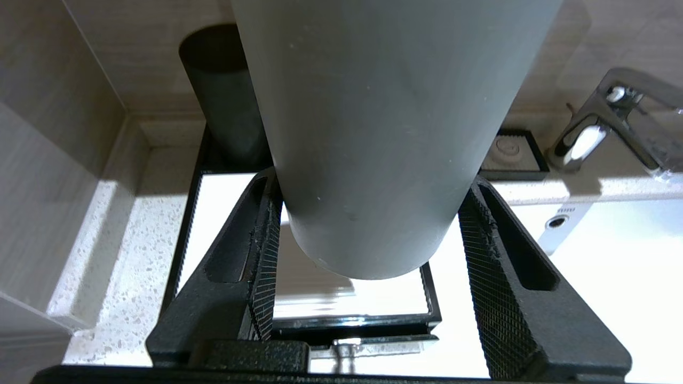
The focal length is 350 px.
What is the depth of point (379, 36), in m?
0.056
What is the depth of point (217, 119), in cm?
31.0
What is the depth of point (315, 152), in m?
0.082
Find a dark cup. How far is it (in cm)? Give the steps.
Position in the image: (212, 52)
Edge pixels: (204, 28), (243, 170)
Size in the image = √((243 - 204)² + (170 - 28)²) = 147 px
Actual size ≈ 13.2 cm
Distance = focal length · actual size / size in the image = 350 · 13.2 / 147 = 31.4 cm
